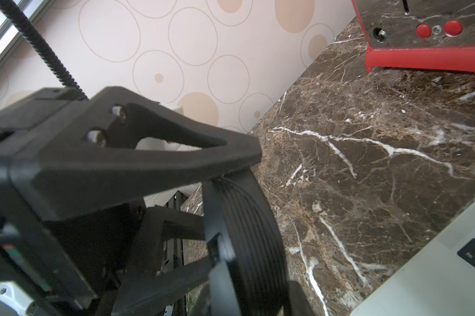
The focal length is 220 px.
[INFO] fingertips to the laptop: 15 centimeters
